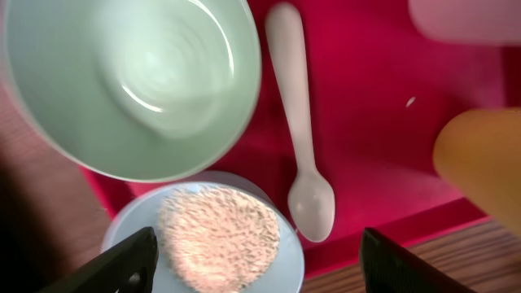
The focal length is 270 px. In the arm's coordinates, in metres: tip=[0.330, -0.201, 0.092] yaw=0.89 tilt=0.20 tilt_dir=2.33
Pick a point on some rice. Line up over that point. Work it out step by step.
Rice: at (217, 225)
Where the gripper would land: (256, 161)
Error right in the image ≈ -0.027 m
Error up in the image ≈ -0.043 m
Image right, in the arm's axes = (cos(yaw), sin(yaw)) = (cos(0.89), sin(0.89)) = (0.629, 0.777)
Image up, in the arm's axes = (-sin(yaw), cos(yaw)) = (-0.777, 0.629)
Move = error right × image right + error up × image up = -0.027 × (0.629, 0.777) + (-0.043) × (-0.777, 0.629) = (0.016, -0.048) m
Goal = tip + move = (0.330, -0.201) + (0.016, -0.048) = (0.346, -0.249) m
Length of the move = √(0.016² + (-0.048)²) = 0.051 m
Lined up already (within 0.02 m)? 0.051 ≥ 0.02, so no
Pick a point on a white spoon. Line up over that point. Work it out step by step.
White spoon: at (312, 195)
Where the gripper would land: (256, 161)
Error right in the image ≈ 0.039 m
Error up in the image ≈ -0.023 m
Image right, in the arm's axes = (cos(yaw), sin(yaw)) = (cos(0.89), sin(0.89)) = (0.629, 0.777)
Image up, in the arm's axes = (-sin(yaw), cos(yaw)) = (-0.777, 0.629)
Move = error right × image right + error up × image up = 0.039 × (0.629, 0.777) + (-0.023) × (-0.777, 0.629) = (0.042, 0.016) m
Goal = tip + move = (0.330, -0.201) + (0.042, 0.016) = (0.372, -0.185) m
Length of the move = √(0.042² + 0.016²) = 0.045 m
Lined up already (within 0.02 m)? 0.045 ≥ 0.02, so no
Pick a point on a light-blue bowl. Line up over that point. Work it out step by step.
Light-blue bowl: at (281, 280)
Where the gripper would land: (256, 161)
Error right in the image ≈ 0.016 m
Error up in the image ≈ -0.074 m
Image right, in the arm's axes = (cos(yaw), sin(yaw)) = (cos(0.89), sin(0.89)) = (0.629, 0.777)
Image up, in the arm's axes = (-sin(yaw), cos(yaw)) = (-0.777, 0.629)
Move = error right × image right + error up × image up = 0.016 × (0.629, 0.777) + (-0.074) × (-0.777, 0.629) = (0.068, -0.034) m
Goal = tip + move = (0.330, -0.201) + (0.068, -0.034) = (0.398, -0.235) m
Length of the move = √(0.068² + (-0.034)²) = 0.076 m
Lined up already (within 0.02 m)? 0.076 ≥ 0.02, so no
